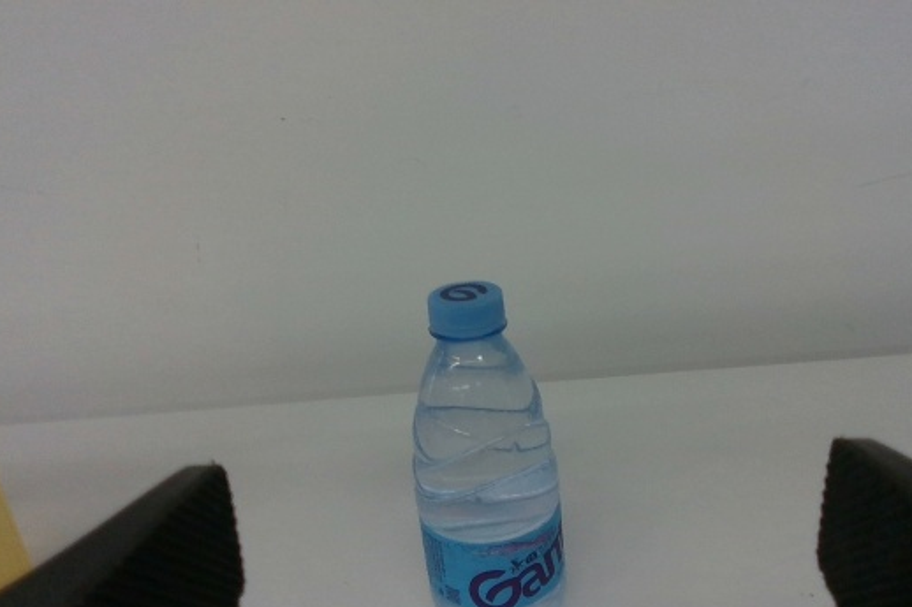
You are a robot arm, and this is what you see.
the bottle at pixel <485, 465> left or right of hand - left
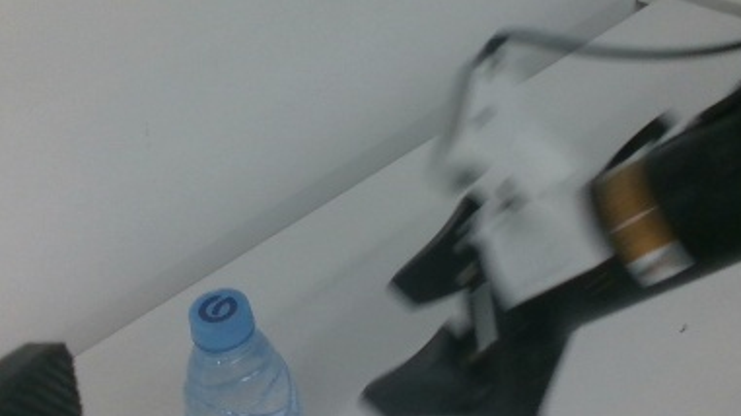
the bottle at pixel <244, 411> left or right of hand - left
